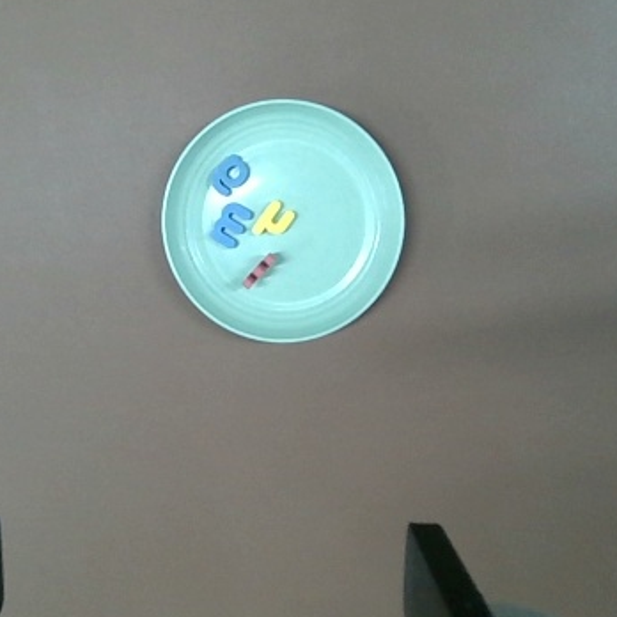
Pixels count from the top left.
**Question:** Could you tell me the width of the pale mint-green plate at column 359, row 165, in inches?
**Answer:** about 8 inches

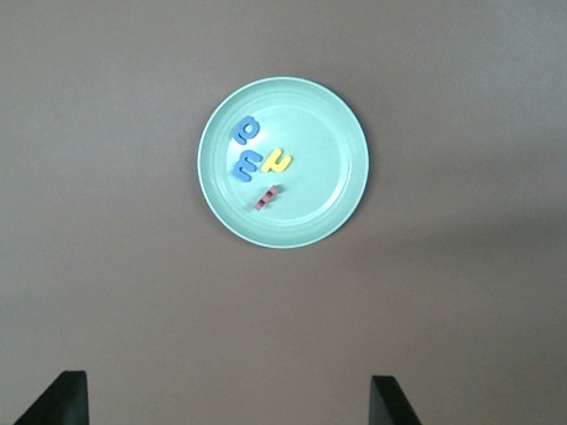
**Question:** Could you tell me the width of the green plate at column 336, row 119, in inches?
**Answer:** about 8 inches

